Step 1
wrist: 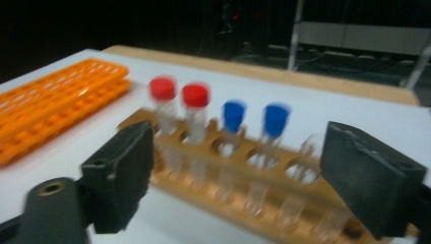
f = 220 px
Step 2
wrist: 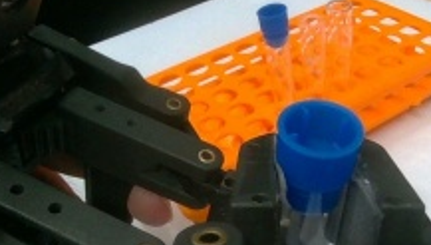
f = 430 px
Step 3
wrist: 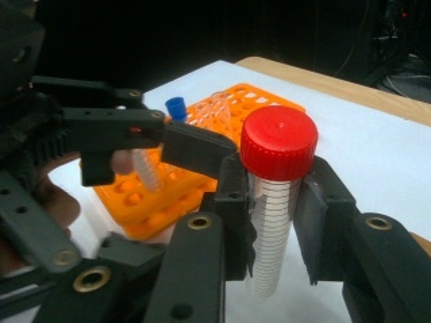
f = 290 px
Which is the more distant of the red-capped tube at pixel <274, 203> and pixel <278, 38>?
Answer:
Pixel <278, 38>.
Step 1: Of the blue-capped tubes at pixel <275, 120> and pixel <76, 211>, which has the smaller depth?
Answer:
Pixel <76, 211>.
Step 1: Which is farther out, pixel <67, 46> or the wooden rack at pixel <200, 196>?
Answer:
Pixel <67, 46>.
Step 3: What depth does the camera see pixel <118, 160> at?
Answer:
Roughly 16.4 centimetres.
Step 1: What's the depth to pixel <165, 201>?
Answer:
Roughly 23.6 centimetres.
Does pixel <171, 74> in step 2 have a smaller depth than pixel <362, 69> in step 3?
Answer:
Yes.
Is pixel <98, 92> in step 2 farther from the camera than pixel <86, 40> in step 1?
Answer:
No.
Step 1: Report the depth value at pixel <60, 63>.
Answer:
Roughly 57.4 centimetres.
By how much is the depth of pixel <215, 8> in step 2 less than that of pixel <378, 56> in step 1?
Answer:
121.9 centimetres.
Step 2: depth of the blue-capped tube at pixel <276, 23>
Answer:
Roughly 23.2 centimetres.
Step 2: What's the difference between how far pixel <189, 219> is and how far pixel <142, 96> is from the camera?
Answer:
Roughly 14.7 centimetres.
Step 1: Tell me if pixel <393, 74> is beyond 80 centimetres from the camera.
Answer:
Yes.
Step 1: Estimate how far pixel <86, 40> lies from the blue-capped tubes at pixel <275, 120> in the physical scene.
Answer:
Roughly 150.6 centimetres.
